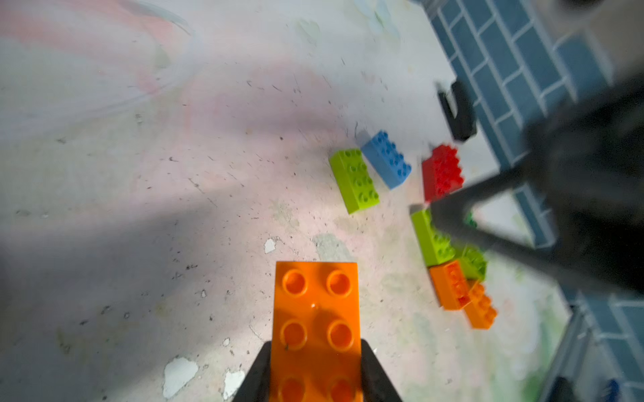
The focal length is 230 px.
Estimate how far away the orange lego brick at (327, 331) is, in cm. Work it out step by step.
Physical size ≈ 3.1 cm
Edges: (272, 331), (360, 331)
Size in the image = 360 − 272 = 88 px
Distance = focal length × physical size / size in the image = 230 × 3.1 / 88 = 8.1 cm
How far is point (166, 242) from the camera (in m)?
0.160
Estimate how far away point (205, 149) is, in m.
0.192
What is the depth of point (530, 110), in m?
0.489
